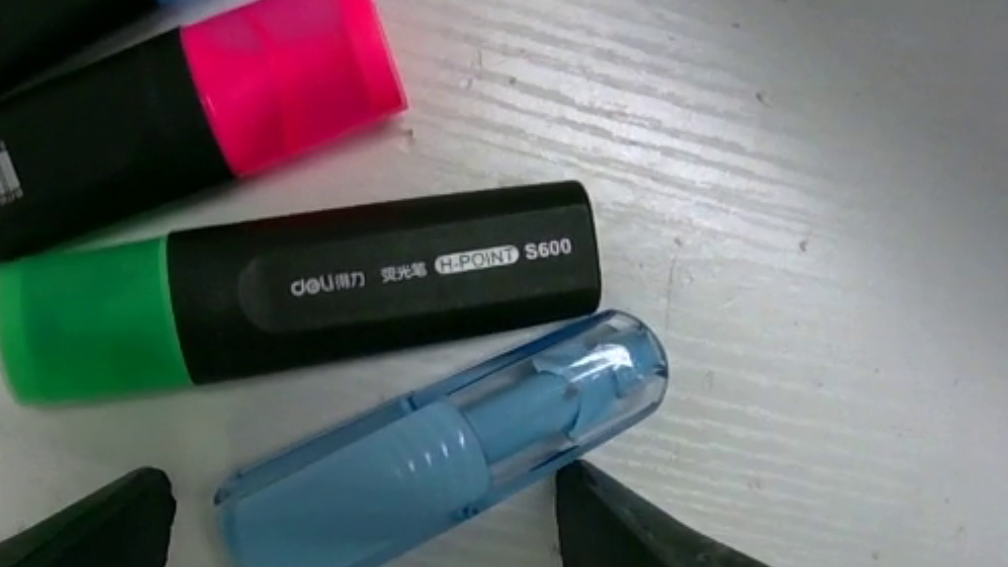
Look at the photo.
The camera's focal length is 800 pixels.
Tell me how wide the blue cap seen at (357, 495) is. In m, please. 0.024 m
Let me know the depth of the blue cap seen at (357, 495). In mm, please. 137 mm
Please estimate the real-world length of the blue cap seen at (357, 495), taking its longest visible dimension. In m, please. 0.083 m
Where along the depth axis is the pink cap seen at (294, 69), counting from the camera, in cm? 13.0 cm
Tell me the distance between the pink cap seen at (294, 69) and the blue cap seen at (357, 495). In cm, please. 7.1 cm
